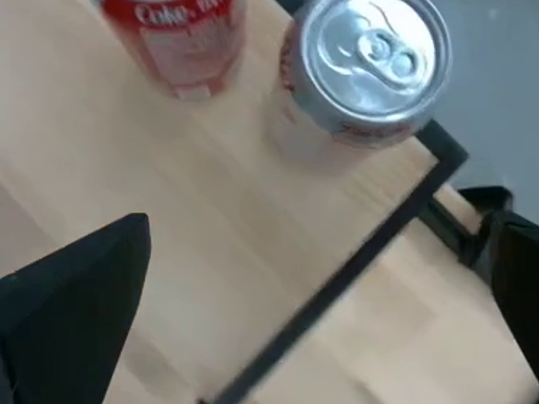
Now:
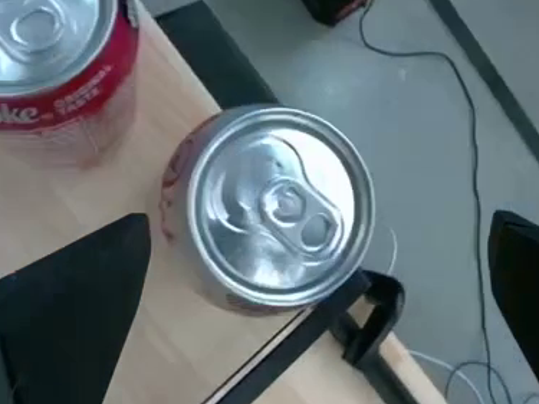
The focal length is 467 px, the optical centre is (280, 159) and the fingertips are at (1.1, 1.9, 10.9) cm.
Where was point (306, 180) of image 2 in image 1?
[391, 29]
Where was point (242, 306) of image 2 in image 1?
[353, 132]
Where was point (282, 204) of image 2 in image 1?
[374, 48]
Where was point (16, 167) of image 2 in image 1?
[160, 98]
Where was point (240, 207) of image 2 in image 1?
[342, 54]
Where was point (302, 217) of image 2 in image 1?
[391, 56]
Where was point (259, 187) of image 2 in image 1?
[355, 37]
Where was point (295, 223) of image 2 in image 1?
[386, 60]
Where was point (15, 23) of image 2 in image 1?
out of view
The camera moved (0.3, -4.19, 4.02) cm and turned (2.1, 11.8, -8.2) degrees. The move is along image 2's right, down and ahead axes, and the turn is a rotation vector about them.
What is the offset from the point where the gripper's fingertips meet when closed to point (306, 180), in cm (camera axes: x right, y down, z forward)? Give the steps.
In image 1: (391, 29)
Lens distortion: small
Without the rotation = (391, 29) rotated by (-2.1, -11.8, 8.2) degrees = (308, 61)
Shift in y = 61 - 180 = -119 px
Pixels from centre = 61 - 159 = -98 px
Depth = (focal length * move down - pixels from centre * move ahead) / shift = (467 * (-4.19) - (-98) * 4.02) / (-119) = (-1956.73 - (-393.96)) / (-119) = -1562.77 / (-119) = 13.1 cm
Right of the camera = (x - centre x) * depth / focal length = (306 - 280) * 13.1 / 467 = 0.7 cm
Down from the camera = (y - centre y) * depth / focal length = (180 - 159) * 13.1 / 467 = 0.6 cm
Offset = (right, down, depth) - fingertips = (0.7, 0.6, 13.1) - (1.1, 1.9, 10.9) = (-0.4, -1.3, 2.2) cm
Between the fingers? no
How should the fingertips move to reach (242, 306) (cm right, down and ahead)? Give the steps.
In image 1: (353, 132)
Lens distortion: small
Without the rotation = (353, 132) rotated by (-2.1, -11.8, 8.2) degrees = (258, 153)
Shift in y = 153 - 306 = -153 px
Pixels from centre = 153 - 159 = -6 px
Depth = (focal length * move down - pixels from centre * move ahead) / shift = (467 * (-4.19) - (-6) * 4.02) / (-153) = (-1956.73 - (-24.12)) / (-153) = -1932.61 / (-153) = 12.6 cm
Right of the camera = (x - centre x) * depth / focal length = (242 - 280) * 12.6 / 467 = -1.0 cm
Down from the camera = (y - centre y) * depth / focal length = (306 - 159) * 12.6 / 467 = 4.0 cm
Offset = (right, down, depth) - fingertips = (-1.0, 4.0, 12.6) - (1.1, 1.9, 10.9) = (-2.1, 2.1, 1.7) cm
Between the fingers? no
